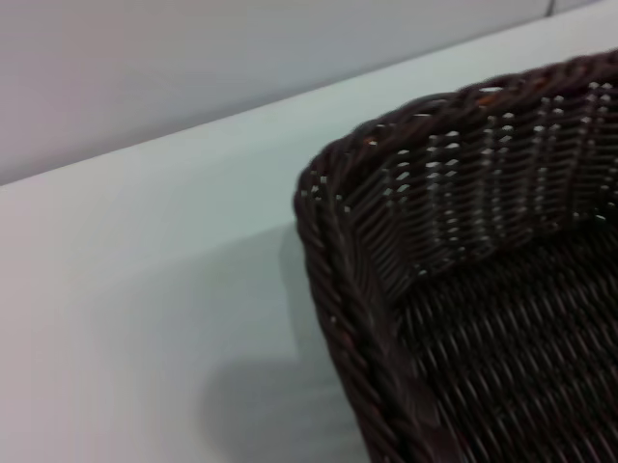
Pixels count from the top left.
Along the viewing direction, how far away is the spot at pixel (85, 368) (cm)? 37.0 centimetres or so.
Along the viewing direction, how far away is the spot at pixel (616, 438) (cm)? 33.1 centimetres or so.
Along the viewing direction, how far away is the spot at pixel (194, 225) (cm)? 42.5 centimetres or so.
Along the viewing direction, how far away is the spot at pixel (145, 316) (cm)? 38.7 centimetres or so.
